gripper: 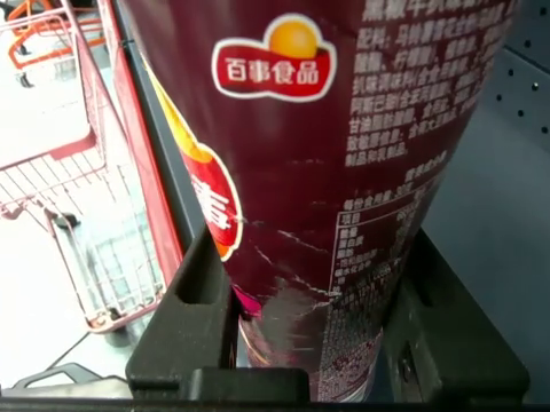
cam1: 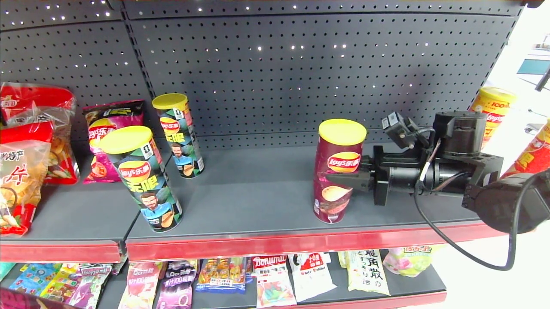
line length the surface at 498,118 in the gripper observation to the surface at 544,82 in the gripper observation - 45 millimeters.
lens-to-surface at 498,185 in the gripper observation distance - 278 millimeters.
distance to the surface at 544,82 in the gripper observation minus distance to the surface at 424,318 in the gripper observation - 207 millimeters.
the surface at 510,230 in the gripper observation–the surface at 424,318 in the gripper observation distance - 214 millimeters.
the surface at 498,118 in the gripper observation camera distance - 328 millimeters.
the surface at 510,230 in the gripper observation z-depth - 253 millimeters.
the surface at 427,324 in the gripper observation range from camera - 79 millimeters.
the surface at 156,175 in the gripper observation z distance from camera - 300 millimeters.
